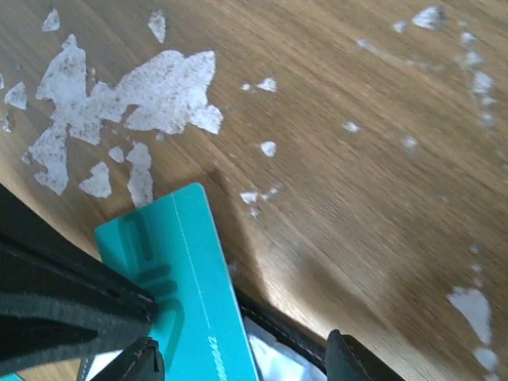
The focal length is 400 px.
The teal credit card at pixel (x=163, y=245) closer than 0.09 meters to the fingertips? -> yep
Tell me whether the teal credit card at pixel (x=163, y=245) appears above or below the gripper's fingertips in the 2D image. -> above
